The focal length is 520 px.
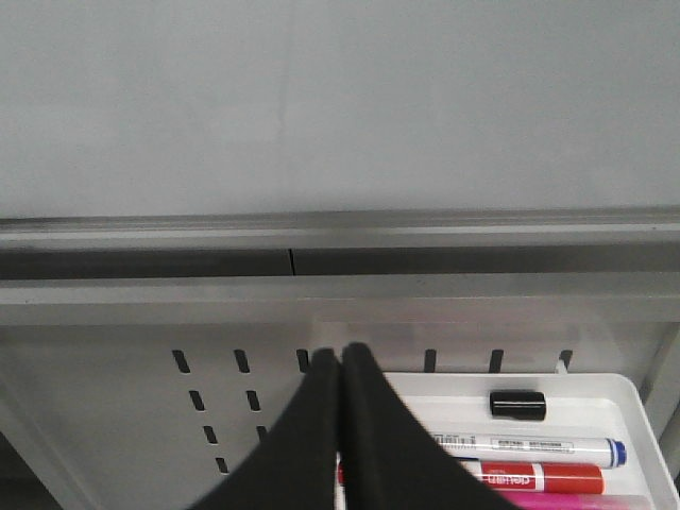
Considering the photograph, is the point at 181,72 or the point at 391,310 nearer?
the point at 181,72

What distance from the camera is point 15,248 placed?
27.1cm

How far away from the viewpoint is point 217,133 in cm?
22.8

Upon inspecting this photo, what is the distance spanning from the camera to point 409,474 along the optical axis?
6.8cm

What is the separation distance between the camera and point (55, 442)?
406mm

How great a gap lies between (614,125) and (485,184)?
2.19 inches

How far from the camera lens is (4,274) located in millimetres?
302

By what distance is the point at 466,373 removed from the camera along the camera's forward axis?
325 millimetres

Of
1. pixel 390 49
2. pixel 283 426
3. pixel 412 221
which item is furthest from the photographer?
pixel 412 221

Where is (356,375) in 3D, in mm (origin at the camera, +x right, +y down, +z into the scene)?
(2, 25, 97)

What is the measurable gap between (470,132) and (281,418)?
168 millimetres

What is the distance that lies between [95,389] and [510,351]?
0.907ft

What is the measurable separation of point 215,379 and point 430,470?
0.981 feet

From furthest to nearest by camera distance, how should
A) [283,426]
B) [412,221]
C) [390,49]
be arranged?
1. [412,221]
2. [390,49]
3. [283,426]

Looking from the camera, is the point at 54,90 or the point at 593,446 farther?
the point at 593,446

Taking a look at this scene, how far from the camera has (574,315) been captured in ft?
0.901

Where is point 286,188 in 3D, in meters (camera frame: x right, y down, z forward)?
(-0.027, -0.026, 0.243)

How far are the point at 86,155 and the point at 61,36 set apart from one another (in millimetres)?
52

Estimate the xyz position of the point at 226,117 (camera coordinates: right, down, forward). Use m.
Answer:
(-0.050, -0.054, 0.224)

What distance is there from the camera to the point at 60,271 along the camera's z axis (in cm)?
29.8

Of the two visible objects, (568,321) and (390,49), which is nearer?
(390,49)

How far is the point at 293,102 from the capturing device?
21.8cm

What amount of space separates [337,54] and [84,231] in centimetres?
15.5
